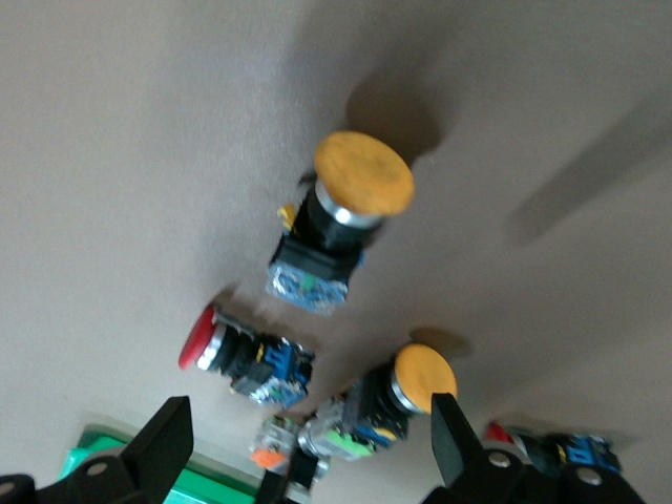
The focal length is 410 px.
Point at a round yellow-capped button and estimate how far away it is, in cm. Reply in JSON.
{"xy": [368, 179], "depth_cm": 13.9}
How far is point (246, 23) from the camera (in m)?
0.138
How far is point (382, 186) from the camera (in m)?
0.140
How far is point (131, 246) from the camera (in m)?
0.226
